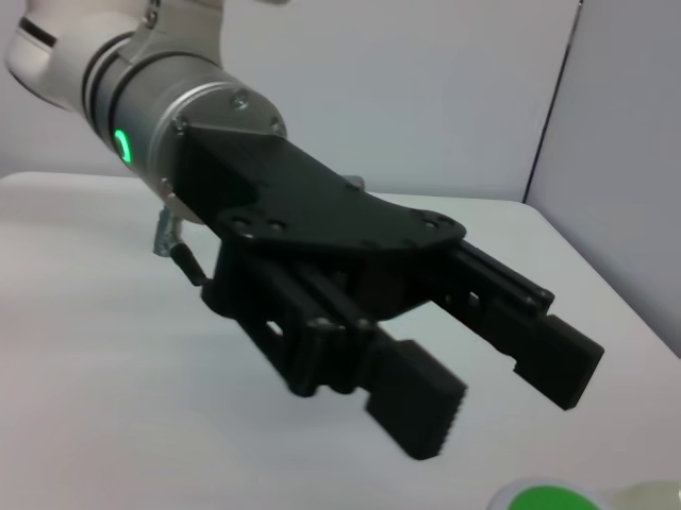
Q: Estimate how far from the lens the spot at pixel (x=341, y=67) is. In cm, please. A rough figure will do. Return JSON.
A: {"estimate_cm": 68}
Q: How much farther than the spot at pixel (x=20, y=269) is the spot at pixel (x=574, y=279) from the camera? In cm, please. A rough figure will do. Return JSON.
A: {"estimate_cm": 10}
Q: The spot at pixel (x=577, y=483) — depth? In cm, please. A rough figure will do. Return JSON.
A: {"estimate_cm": 38}
